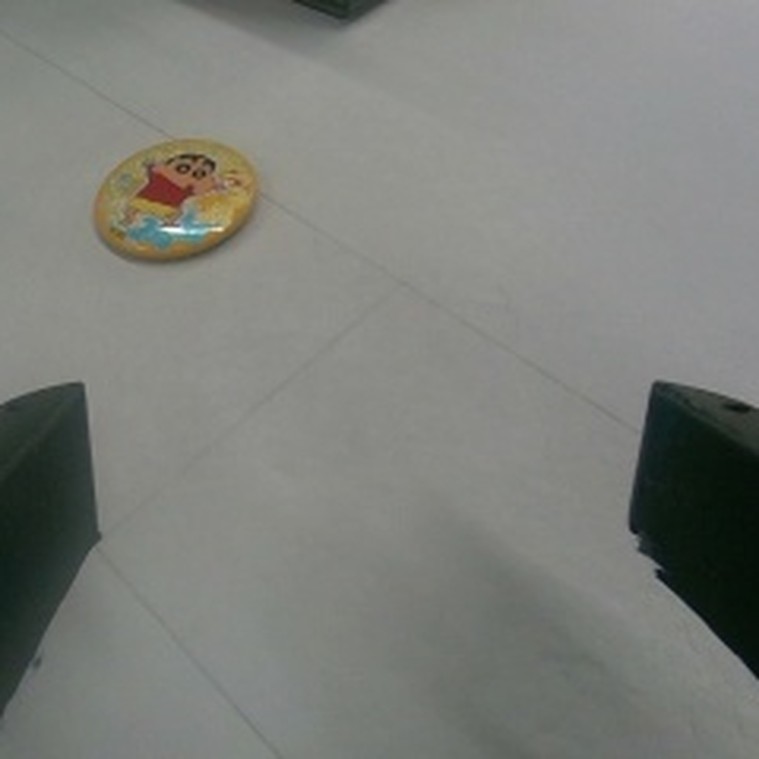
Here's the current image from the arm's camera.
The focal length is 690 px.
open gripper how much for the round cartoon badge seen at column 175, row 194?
4.3 cm

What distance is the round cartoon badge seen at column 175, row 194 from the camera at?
18.1 cm

